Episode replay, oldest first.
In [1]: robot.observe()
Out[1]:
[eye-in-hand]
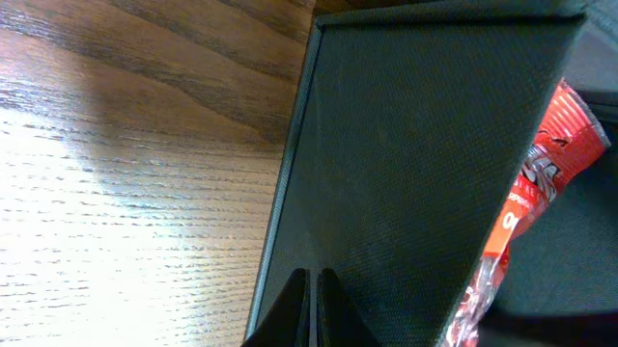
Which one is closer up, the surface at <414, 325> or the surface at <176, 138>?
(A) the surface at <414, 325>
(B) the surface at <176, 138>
(A)
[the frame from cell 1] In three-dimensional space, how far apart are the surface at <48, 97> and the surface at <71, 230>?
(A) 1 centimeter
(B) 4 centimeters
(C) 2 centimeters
(B)
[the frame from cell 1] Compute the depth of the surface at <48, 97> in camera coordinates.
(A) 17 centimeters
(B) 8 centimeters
(B)
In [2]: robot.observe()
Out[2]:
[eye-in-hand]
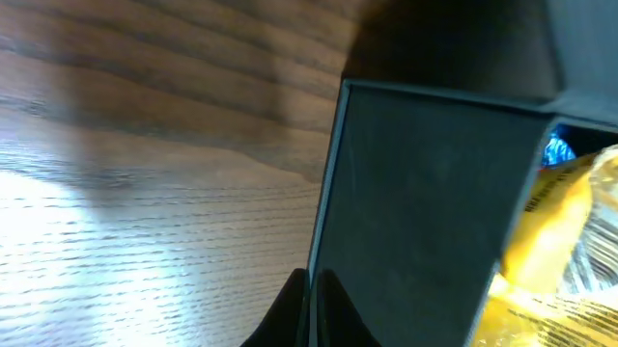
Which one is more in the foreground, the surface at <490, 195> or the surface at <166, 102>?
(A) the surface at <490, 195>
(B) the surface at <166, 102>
(A)
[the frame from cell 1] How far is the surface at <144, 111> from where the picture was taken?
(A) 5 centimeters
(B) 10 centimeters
(B)
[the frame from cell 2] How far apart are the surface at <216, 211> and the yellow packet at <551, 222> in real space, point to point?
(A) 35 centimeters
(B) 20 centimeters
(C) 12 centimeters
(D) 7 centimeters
(C)
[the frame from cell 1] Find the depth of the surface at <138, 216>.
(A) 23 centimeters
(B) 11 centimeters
(B)
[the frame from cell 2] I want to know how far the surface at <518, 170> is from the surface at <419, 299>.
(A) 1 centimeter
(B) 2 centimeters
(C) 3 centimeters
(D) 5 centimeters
(D)
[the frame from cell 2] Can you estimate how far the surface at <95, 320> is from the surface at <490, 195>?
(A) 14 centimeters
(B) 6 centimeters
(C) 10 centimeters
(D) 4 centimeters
(A)
